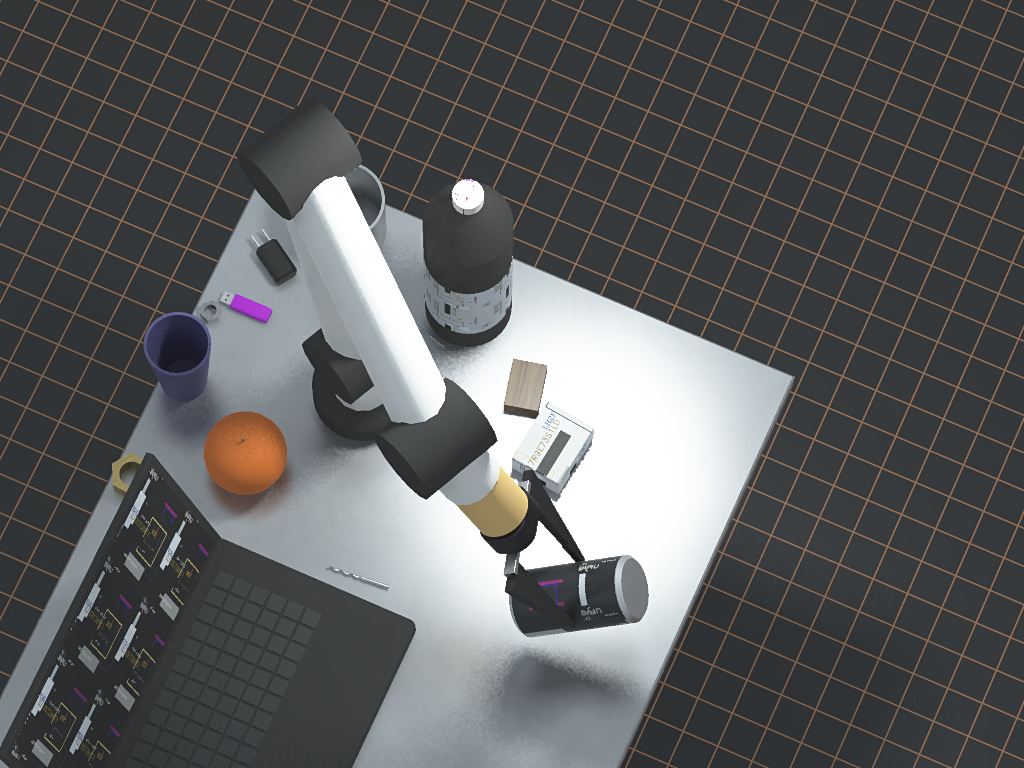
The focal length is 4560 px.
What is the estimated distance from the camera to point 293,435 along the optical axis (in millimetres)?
4572

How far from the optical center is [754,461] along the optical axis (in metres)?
4.567

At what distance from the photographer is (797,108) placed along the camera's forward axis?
17.696ft

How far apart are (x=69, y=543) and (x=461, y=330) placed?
83.1cm

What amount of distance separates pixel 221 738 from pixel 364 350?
0.511 metres

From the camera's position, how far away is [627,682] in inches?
176.83

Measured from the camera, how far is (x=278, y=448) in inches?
177.25

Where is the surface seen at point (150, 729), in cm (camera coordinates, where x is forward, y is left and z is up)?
(445.9, 35.3, -33.8)

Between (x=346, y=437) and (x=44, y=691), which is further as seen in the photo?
(x=346, y=437)

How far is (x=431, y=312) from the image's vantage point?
4.566 m

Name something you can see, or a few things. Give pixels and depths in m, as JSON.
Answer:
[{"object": "cup", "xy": [179, 354], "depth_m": 4.581}, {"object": "charger", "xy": [275, 260], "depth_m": 4.613}]

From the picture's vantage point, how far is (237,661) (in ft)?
14.707

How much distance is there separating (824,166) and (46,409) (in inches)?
37.60

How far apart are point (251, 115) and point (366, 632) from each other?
3.500ft

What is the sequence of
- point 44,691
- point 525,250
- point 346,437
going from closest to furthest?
point 44,691, point 346,437, point 525,250

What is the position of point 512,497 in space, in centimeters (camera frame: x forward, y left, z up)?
(424.4, 0.0, -10.6)

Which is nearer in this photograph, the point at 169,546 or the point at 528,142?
the point at 169,546

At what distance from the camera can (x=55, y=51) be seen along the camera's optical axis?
17.749ft
